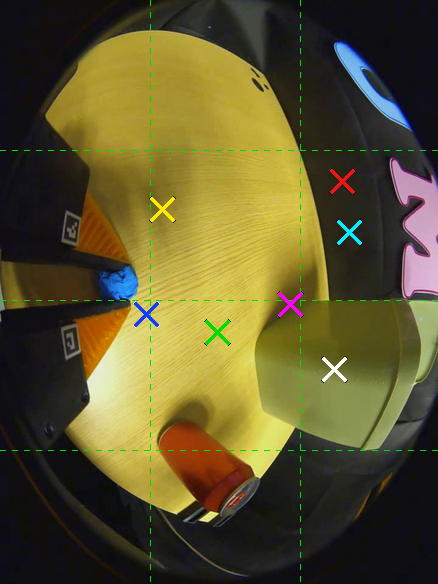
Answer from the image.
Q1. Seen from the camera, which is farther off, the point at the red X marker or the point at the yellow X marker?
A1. As for the point at the red X marker and the point at the yellow X marker, the farther away is the point at the red X marker.

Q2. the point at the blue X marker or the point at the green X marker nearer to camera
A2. Between the point at the blue X marker and the point at the green X marker, the one more in the foreground is the point at the blue X marker.

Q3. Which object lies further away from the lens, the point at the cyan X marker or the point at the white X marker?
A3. Looking at the point at the cyan X marker and the point at the white X marker, the one further back is the point at the cyan X marker.

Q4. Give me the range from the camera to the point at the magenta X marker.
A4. The point at the magenta X marker has a depth from the camera of 0.347 metres.

